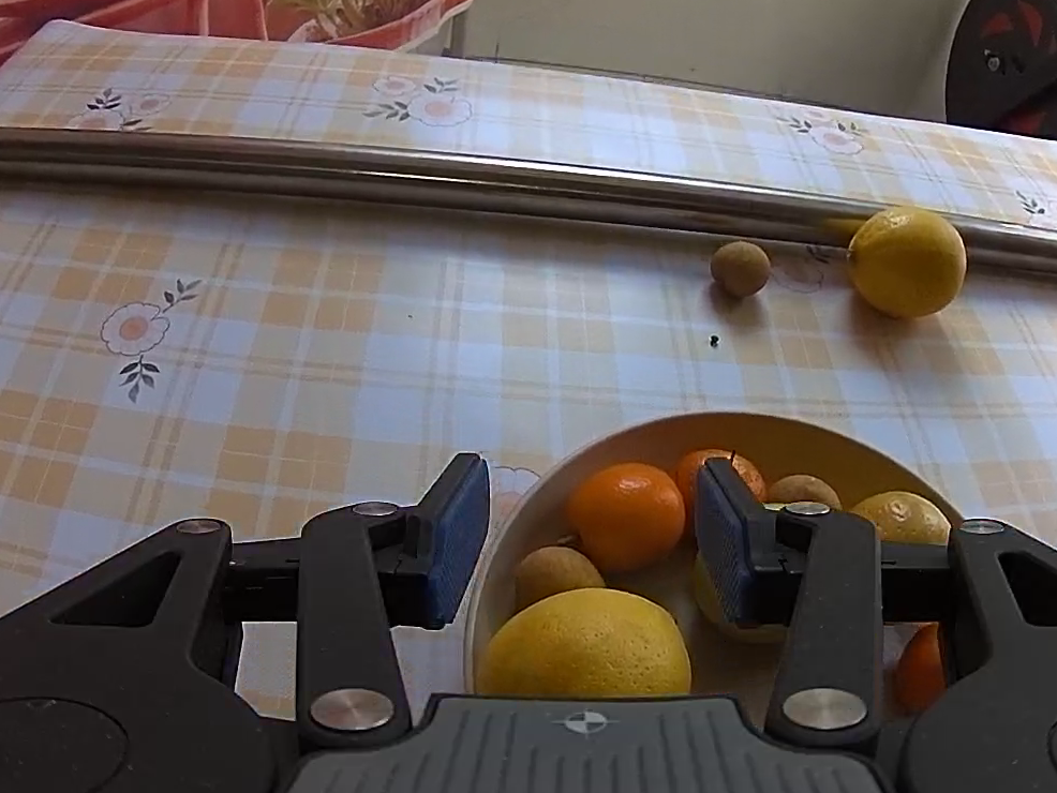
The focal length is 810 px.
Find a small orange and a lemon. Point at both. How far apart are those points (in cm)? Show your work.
Small orange: pixel (629, 514), depth ~ 24.9 cm
Lemon: pixel (576, 640), depth ~ 19.3 cm
Gap across the image ~ 2.4 cm
Depth gap = 24.9 - 19.3 = 5.6 cm
Straight-line distance = sqrt(gap across the image**2 + depth gap**2) = sqrt(2.4**2 + 5.6**2) = 6.1 cm
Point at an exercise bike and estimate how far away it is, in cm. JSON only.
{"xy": [1052, 55], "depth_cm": 111.6}
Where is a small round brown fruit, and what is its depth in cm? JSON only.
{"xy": [742, 263], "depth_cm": 38.0}
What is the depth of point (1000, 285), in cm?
43.9
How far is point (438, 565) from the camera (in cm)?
10.1
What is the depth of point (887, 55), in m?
1.580
